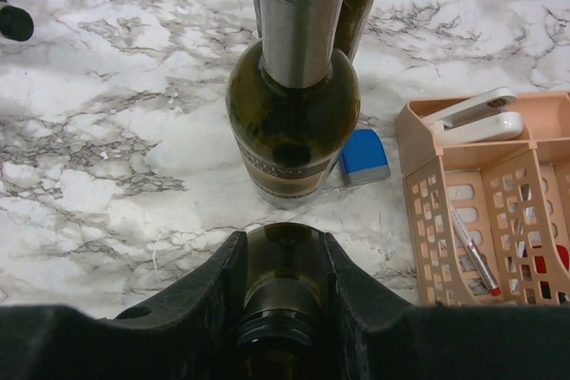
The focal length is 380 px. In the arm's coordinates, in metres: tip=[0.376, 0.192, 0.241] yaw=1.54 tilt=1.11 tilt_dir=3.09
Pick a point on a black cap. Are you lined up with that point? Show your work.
Black cap: at (15, 26)
Going straight down, the gripper lands at: (286, 265)
Error right in the picture ≈ -0.238 m
Error up in the picture ≈ 0.206 m
Picture right, in the arm's axes = (cos(yaw), sin(yaw)) = (cos(1.54), sin(1.54)) = (0.031, 1.000)
Picture up, in the arm's axes = (-sin(yaw), cos(yaw)) = (-1.000, 0.031)
Move = error right · picture right + error up · picture up = -0.238 · (0.031, 1.000) + 0.206 · (-1.000, 0.031) = (-0.213, -0.232) m
Target = tip + move = (0.376, 0.192) + (-0.213, -0.232) = (0.163, -0.040) m
Distance to move = √((-0.213)² + (-0.232)²) = 0.315 m
Lined up (within 0.02 m)? 0.315 ≥ 0.02, so no
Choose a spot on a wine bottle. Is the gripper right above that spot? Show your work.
Wine bottle: at (293, 96)
Going straight down, the gripper lands at: (286, 265)
Error right in the picture ≈ 0.003 m
Error up in the picture ≈ 0.065 m
Picture right, in the arm's axes = (cos(yaw), sin(yaw)) = (cos(1.54), sin(1.54)) = (0.031, 1.000)
Picture up, in the arm's axes = (-sin(yaw), cos(yaw)) = (-1.000, 0.031)
Move = error right · picture right + error up · picture up = 0.003 · (0.031, 1.000) + 0.065 · (-1.000, 0.031) = (-0.065, 0.005) m
Target = tip + move = (0.376, 0.192) + (-0.065, 0.005) = (0.311, 0.197) m
Distance to move = √((-0.065)² + 0.005²) = 0.065 m
Lined up (within 0.02 m)? 0.065 ≥ 0.02, so no
